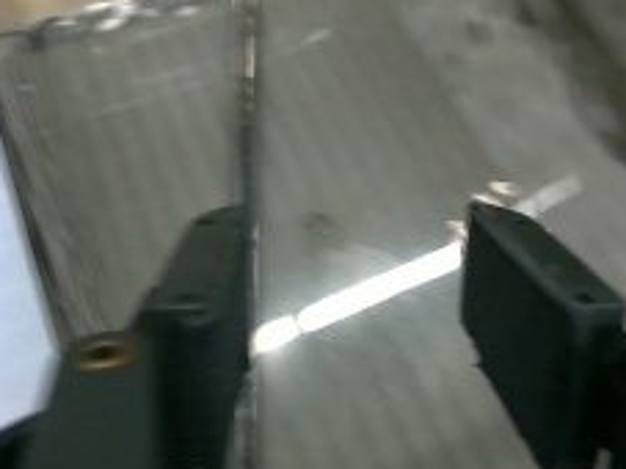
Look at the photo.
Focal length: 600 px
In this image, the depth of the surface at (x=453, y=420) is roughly 19cm.
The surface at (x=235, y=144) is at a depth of 22cm.
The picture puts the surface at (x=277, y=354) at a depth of 19cm.
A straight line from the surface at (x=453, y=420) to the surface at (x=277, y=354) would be 6cm long.
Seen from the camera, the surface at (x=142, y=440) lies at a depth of 6cm.
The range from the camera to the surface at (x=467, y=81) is 23cm.
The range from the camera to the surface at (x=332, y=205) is 22cm.
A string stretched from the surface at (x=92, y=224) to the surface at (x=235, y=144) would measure 6cm.
